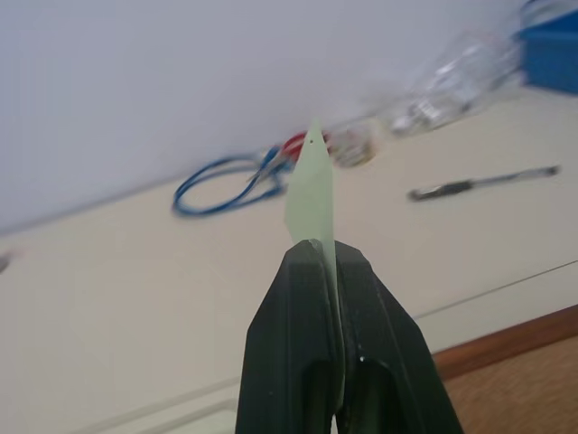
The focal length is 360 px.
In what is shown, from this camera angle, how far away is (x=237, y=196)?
1.656 feet

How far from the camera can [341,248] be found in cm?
8.4

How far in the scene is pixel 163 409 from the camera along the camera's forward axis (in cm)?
26.5

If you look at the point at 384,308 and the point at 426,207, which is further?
the point at 426,207

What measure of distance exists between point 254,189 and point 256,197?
2.9cm

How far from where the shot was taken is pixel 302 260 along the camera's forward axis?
0.08 m

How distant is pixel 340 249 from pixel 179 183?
1.843 ft

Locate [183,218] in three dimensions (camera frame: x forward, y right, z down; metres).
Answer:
(0.503, -0.146, -0.004)

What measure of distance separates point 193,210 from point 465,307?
0.37 m

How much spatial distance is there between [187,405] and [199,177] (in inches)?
15.86

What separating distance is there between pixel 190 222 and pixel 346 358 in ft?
1.48

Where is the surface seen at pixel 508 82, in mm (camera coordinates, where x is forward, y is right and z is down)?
(549, 345, -217)

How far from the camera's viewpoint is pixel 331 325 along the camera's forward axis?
0.07m

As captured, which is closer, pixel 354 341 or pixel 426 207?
pixel 354 341

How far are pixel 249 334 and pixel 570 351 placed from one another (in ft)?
0.78

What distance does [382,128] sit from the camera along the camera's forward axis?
1.817 feet

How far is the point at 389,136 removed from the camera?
0.53m

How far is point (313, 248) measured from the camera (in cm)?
8.7

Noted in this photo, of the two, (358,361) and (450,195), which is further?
(450,195)

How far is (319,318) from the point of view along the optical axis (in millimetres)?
66

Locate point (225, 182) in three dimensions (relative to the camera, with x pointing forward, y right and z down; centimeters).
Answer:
(56.1, -9.7, -6.1)
